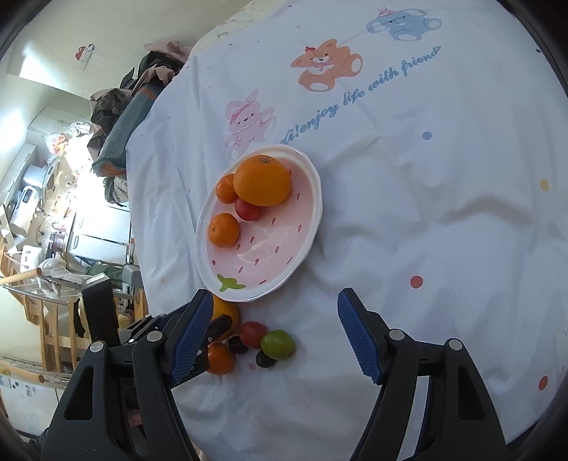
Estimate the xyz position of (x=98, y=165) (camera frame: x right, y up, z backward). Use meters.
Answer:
(-0.473, 0.189, -0.420)

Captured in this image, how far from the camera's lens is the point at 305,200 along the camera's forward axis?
0.23 m

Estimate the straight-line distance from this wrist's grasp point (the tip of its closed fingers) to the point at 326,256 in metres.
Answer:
0.08

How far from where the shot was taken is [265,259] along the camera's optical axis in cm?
25.2

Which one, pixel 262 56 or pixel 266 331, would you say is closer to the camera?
pixel 266 331

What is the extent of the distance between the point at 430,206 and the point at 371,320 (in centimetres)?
11.9

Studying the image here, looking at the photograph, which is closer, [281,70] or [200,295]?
[200,295]

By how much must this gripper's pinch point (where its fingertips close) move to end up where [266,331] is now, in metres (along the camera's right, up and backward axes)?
(-0.011, -0.065, -0.089)

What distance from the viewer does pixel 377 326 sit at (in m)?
0.08

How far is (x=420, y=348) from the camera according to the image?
6.8cm

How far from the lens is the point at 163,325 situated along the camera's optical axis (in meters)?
0.22

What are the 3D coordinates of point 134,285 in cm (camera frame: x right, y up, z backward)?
(-124.1, -43.9, -160.2)

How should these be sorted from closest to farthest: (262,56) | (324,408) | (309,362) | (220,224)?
(324,408)
(309,362)
(220,224)
(262,56)

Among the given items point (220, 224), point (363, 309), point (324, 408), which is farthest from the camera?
point (220, 224)

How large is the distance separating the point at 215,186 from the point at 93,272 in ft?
7.48

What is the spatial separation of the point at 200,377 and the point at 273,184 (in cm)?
27.5

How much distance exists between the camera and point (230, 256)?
0.939 ft

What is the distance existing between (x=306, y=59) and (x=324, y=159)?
8.59 inches

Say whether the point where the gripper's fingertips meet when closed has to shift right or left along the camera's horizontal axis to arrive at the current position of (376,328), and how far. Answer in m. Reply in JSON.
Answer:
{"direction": "right", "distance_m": 0.042}

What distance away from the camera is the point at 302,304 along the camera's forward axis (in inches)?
7.96

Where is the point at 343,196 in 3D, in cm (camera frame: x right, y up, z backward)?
(6.5, 3.8, -19.9)

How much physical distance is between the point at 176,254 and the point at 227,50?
1.998ft

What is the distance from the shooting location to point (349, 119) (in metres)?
0.21

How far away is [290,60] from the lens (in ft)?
0.98

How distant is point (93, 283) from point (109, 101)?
35.47 inches

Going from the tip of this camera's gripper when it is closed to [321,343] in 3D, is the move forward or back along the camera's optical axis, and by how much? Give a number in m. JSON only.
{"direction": "forward", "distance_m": 0.047}

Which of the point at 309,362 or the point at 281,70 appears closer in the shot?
the point at 309,362
